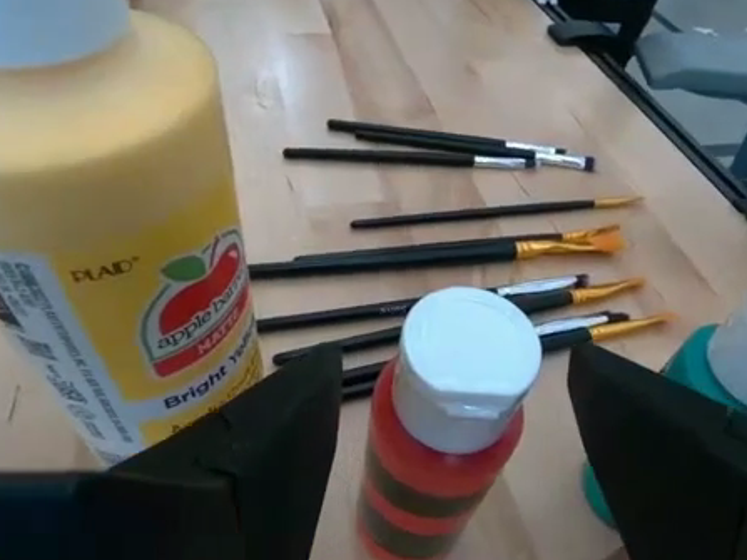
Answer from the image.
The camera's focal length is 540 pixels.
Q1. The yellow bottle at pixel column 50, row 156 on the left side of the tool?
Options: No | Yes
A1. Yes

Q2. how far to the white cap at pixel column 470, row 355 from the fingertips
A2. 1.1 cm

